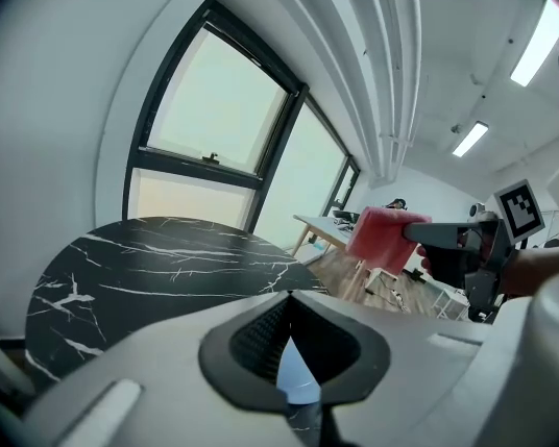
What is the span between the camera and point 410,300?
1.929m

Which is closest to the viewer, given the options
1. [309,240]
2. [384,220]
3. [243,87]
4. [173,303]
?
[384,220]

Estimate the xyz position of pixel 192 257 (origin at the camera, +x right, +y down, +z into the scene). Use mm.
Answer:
(-258, 103, 434)

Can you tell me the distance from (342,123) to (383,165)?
1.865 metres

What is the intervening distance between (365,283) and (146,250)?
8.030 feet

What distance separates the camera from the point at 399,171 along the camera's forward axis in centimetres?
316.1

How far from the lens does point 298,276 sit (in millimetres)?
553

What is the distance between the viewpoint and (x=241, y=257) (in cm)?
53.6

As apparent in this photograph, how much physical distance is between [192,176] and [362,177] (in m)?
3.283

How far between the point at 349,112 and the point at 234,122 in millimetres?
1038

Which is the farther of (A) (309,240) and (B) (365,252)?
(A) (309,240)

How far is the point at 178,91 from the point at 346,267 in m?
2.964

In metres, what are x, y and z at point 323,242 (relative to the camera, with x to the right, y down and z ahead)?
(0.827, 0.357, 2.867)

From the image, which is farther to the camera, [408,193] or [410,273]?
[408,193]

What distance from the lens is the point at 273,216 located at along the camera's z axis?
1630 millimetres

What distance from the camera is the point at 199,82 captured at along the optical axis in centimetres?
61.4

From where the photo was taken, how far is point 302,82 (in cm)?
96.8

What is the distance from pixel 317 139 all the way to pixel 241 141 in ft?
3.132

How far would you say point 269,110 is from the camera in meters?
1.019

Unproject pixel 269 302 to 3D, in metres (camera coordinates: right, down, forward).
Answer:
(-0.007, 0.050, 0.093)

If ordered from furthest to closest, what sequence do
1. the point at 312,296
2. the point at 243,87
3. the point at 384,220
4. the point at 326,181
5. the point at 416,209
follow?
the point at 416,209 → the point at 326,181 → the point at 243,87 → the point at 384,220 → the point at 312,296

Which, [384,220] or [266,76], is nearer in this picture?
[384,220]

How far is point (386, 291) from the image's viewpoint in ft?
6.751
